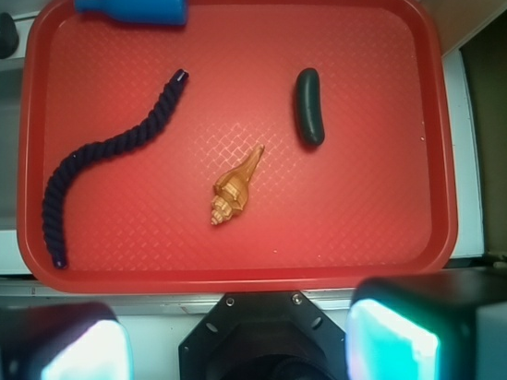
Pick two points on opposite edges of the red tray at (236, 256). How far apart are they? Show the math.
True span ≈ 40.4 cm
Opposite edges: (20, 141), (450, 141)
Span in the image = 450 − 20 = 430 px
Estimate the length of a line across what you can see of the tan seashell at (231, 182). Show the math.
True span ≈ 2.7 cm
Opposite edges: (218, 179), (248, 188)
Span in the image = √((248 − 218)² + (188 − 179)²) = 31 px
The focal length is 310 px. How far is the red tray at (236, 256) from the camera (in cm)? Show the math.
Depth = focal length × true span / span in the image = 310 × 40.4 / 430 = 29.1 cm
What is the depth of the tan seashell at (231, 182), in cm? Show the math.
Depth = focal length × true span / span in the image = 310 × 2.7 / 31 = 27.0 cm
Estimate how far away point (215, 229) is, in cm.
28.2
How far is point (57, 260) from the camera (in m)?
0.27
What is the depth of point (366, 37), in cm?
29.5
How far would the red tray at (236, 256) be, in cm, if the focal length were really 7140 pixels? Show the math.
Depth = focal length × true span / span in the image = 7140 × 40.4 / 430 = 670.8 cm
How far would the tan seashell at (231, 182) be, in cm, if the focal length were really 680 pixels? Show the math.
Depth = focal length × true span / span in the image = 680 × 2.7 / 31 = 59.2 cm
